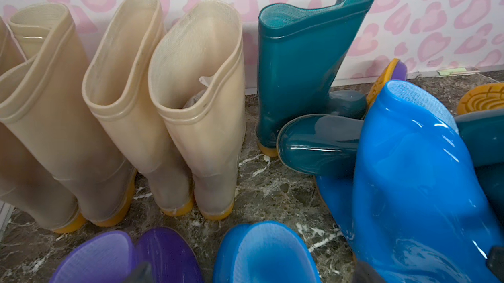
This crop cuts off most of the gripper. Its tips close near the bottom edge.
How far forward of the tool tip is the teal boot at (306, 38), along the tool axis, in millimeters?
258 millimeters
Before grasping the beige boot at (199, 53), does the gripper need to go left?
yes
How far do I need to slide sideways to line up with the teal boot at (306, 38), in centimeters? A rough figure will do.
right 6 centimeters
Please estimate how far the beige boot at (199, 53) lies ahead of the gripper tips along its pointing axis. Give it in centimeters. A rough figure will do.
27 centimeters
